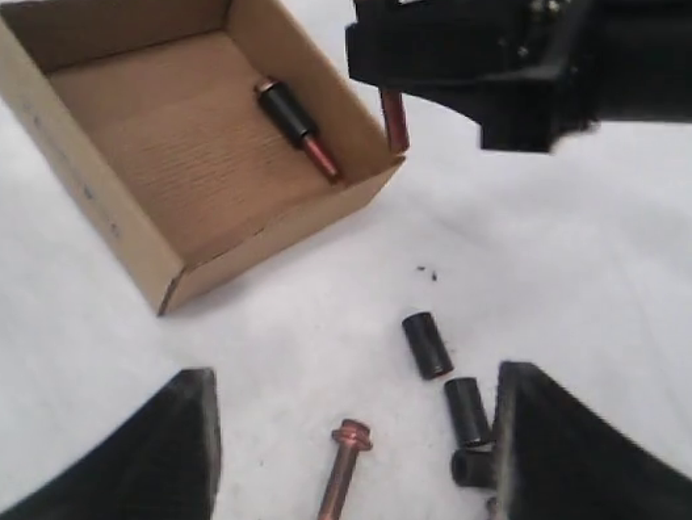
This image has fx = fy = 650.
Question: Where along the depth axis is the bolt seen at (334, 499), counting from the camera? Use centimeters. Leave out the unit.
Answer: 29.5

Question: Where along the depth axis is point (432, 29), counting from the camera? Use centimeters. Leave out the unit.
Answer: 25.1

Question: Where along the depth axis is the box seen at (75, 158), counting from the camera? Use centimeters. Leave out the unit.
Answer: 28.8

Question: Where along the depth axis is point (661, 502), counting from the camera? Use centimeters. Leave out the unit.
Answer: 7.3

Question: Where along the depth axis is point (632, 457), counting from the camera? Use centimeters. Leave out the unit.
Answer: 8.4

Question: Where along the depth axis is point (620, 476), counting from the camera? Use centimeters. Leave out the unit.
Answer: 8.0

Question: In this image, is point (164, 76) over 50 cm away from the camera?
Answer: No.

